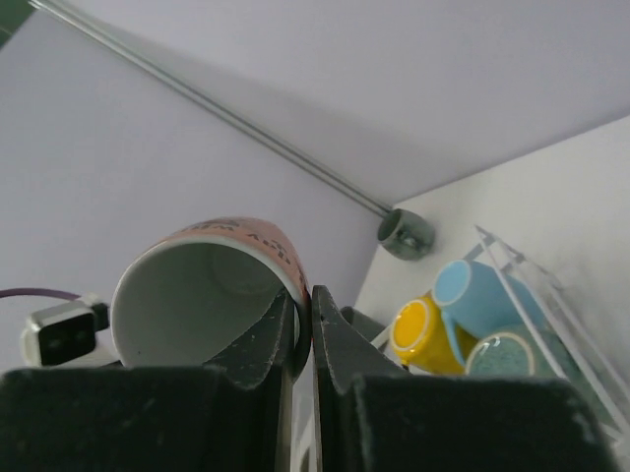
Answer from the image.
**how far the teal mug @ [507, 359] from the blue mug @ [468, 290]**
0.08 metres.

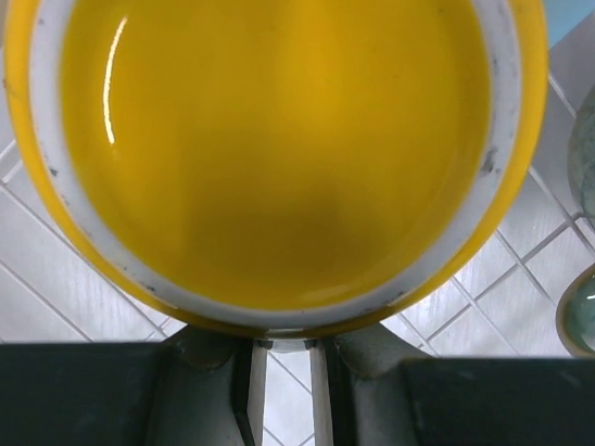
**how far the yellow mug @ [274, 129] from the point at [364, 165]**
0.02 metres.

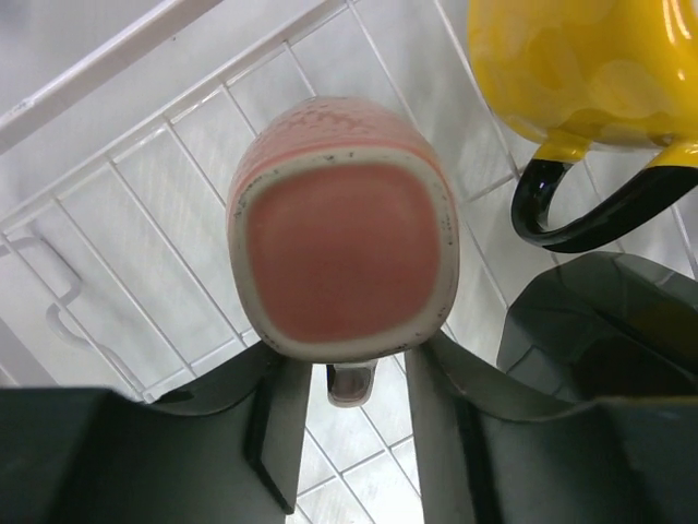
**how far the salmon pink mug @ [344, 229] from the point at [565, 57]**
0.07 metres.

